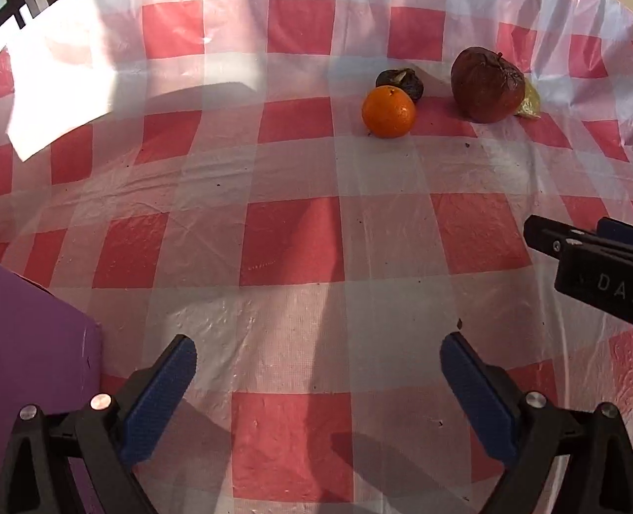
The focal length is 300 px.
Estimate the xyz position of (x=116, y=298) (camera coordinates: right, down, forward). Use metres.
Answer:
(-0.128, 0.027, 0.163)

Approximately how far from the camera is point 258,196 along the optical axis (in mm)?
188

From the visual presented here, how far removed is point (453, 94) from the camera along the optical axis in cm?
20.7

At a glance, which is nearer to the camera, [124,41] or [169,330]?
[169,330]

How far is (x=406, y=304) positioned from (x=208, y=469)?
13.2 cm

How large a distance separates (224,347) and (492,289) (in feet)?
0.482

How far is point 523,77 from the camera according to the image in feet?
0.552

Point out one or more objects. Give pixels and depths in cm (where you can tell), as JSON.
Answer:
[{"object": "red-and-white checked plastic cloth", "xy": [291, 240], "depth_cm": 17.1}, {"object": "dark fruit", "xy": [401, 82], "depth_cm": 20.6}, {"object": "brown fruit", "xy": [487, 85], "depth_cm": 17.2}, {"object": "orange", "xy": [388, 112], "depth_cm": 18.2}, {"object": "purple box", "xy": [0, 348]}]

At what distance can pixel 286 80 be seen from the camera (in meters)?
0.240

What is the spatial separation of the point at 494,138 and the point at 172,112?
0.278 meters

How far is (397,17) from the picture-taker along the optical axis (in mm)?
202

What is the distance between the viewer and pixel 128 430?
59mm

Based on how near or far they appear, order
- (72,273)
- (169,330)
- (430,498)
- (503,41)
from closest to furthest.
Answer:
(430,498) < (169,330) < (72,273) < (503,41)

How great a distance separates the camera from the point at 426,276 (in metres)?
0.154

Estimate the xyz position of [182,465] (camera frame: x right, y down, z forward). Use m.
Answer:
(-0.068, 0.106, 0.117)

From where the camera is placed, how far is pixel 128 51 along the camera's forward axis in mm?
187

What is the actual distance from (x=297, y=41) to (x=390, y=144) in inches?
5.06

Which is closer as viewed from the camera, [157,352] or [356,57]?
[157,352]
